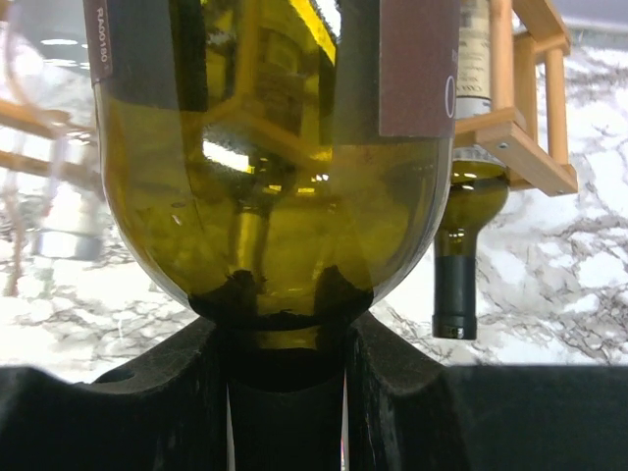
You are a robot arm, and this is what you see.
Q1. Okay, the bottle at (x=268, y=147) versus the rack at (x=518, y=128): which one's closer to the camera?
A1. The bottle

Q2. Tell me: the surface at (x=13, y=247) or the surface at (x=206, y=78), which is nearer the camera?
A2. The surface at (x=206, y=78)

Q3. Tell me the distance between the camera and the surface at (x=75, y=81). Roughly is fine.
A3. 22 centimeters

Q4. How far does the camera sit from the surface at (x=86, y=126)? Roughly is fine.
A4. 23 centimeters

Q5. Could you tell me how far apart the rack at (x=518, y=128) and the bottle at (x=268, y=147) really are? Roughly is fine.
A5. 21 centimeters

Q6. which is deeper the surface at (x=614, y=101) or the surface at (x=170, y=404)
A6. The surface at (x=614, y=101)

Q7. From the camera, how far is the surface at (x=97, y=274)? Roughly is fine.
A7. 44 centimeters

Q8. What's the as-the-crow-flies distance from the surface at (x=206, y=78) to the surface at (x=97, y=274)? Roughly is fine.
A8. 44 centimeters

